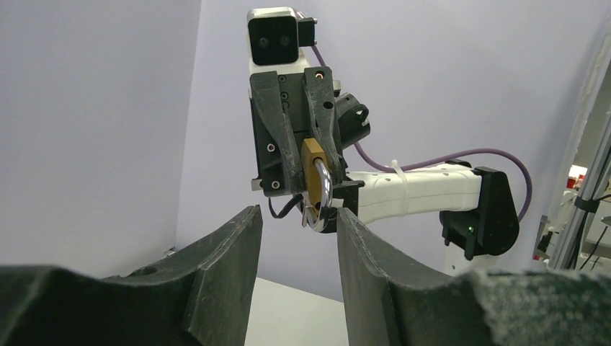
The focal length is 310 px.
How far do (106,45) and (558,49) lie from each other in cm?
99.4

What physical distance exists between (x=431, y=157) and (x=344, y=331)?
1.590ft

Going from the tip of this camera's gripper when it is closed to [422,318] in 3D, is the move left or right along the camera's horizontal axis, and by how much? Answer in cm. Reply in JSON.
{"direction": "right", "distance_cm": 2.0}

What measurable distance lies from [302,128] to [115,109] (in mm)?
600

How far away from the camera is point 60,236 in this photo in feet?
2.029

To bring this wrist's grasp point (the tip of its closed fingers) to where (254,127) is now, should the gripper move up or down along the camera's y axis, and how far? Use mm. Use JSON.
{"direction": "up", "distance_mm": 58}

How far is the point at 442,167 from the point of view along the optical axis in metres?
0.429

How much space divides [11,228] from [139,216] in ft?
0.986

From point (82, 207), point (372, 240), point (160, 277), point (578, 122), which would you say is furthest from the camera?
point (578, 122)

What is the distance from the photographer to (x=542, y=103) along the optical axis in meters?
0.748

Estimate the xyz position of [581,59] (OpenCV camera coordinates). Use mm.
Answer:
(633, -272, 719)

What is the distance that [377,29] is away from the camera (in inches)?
31.26

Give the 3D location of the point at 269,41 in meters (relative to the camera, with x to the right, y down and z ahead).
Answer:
(-0.034, -0.116, 0.268)

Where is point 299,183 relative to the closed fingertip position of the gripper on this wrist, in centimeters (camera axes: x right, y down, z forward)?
(-0.2, -1.2, 4.3)

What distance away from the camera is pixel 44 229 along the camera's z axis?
0.584 meters

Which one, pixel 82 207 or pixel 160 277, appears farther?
pixel 82 207

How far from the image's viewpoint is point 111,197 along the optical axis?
717 millimetres

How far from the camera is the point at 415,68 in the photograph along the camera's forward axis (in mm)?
791

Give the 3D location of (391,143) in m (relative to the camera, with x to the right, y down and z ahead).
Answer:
(0.218, -0.087, 0.833)

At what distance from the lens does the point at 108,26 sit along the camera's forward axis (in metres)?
0.610

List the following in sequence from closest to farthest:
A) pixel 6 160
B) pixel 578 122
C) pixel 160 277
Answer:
1. pixel 160 277
2. pixel 6 160
3. pixel 578 122

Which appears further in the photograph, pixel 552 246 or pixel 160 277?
pixel 552 246

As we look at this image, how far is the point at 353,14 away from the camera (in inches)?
31.47

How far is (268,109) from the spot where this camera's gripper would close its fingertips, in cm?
10.8

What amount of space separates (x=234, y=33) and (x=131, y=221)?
571mm

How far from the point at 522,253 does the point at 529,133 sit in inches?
12.47

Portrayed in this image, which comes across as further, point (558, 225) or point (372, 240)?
point (558, 225)
